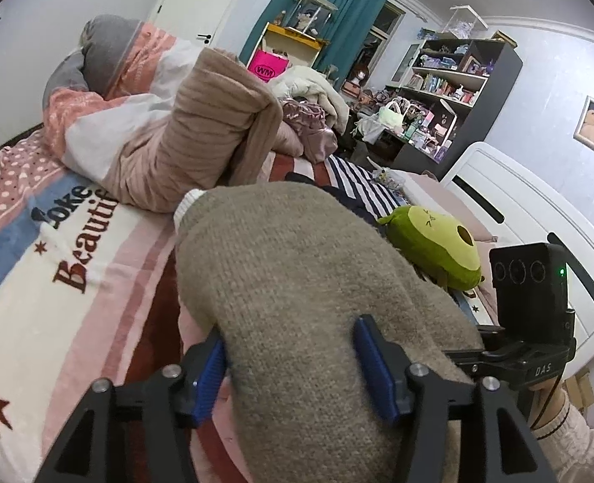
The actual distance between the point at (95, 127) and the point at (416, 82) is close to 2.71 meters.
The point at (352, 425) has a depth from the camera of 0.07 meters.
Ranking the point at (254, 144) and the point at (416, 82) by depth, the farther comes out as the point at (416, 82).
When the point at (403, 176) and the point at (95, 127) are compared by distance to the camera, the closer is the point at (95, 127).
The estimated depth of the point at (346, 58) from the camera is 2.29 meters.
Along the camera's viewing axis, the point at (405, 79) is 2.22 meters out.
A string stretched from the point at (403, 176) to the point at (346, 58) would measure 1.86 meters.
